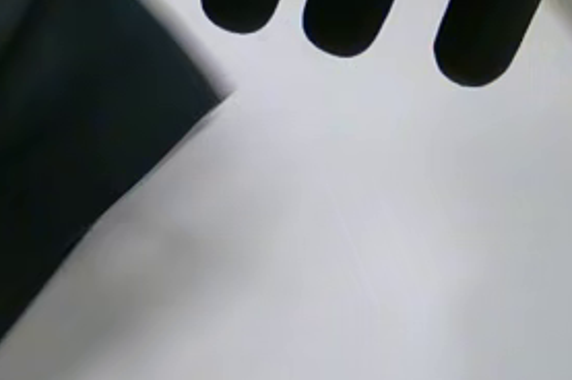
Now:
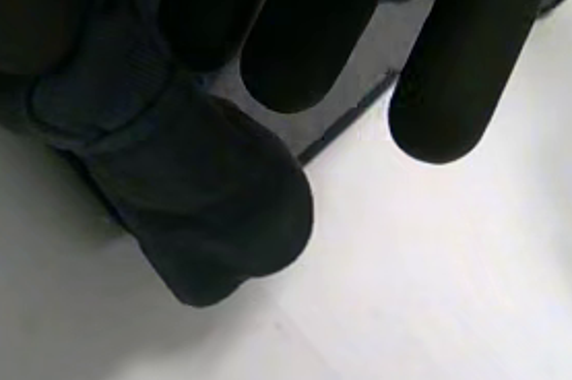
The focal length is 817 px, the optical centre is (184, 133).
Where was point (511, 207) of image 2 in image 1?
[427, 353]
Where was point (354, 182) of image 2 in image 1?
[291, 337]
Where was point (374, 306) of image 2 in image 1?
out of view
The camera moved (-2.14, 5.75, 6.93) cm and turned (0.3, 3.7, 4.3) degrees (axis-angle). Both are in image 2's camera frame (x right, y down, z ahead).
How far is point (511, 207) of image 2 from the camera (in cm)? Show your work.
Same point in image 1: (427, 353)
Lens distortion: small
Without the rotation = (427, 353) rotated by (-0.3, -3.7, -4.3) degrees = (387, 337)
Shift in y = 337 - 207 = 130 px
Pixels from centre = 337 - 133 = 204 px
Depth = (focal length * move down - pixels from centre * move ahead) / shift = (817 * 5.75 - 204 * 6.93) / 130 = (4697.75 - 1413.72) / 130 = 3284.03 / 130 = 25.3 cm
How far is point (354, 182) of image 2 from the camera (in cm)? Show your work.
Same point in image 1: (291, 337)
Lens distortion: small
Without the rotation = (291, 337) rotated by (-0.3, -3.7, -4.3) degrees = (253, 334)
Shift in y = 334 - 182 = 152 px
Pixels from centre = 334 - 133 = 201 px
Depth = (focal length * move down - pixels from centre * move ahead) / shift = (817 * 5.75 - 201 * 6.93) / 152 = (4697.75 - 1392.93) / 152 = 3304.82 / 152 = 21.7 cm
